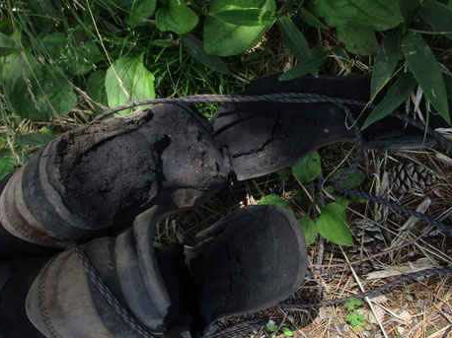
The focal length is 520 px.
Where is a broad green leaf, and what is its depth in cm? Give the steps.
Location: (425, 71)
Opposite edges: (408, 32), (449, 123)
Size in pixels = sqrt((449 - 408)^2 + (123 - 32)^2) = 100 px
Physical size ≈ 9.7 cm
Depth = focal length * physical size / size in pixels = 520 * 9.7 / 100 = 50.4 cm
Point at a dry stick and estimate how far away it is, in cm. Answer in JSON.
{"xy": [377, 319], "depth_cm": 60.4}
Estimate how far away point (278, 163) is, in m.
0.579
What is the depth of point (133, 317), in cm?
47.5
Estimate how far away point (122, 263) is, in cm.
48.2
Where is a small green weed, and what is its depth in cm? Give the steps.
Location: (355, 315)
Opposite edges: (351, 299), (359, 330)
Size in pixels = sqrt((359 - 351)^2 + (330 - 299)^2) = 32 px
Physical size ≈ 3.8 cm
Depth = focal length * physical size / size in pixels = 520 * 3.8 / 32 = 61.8 cm
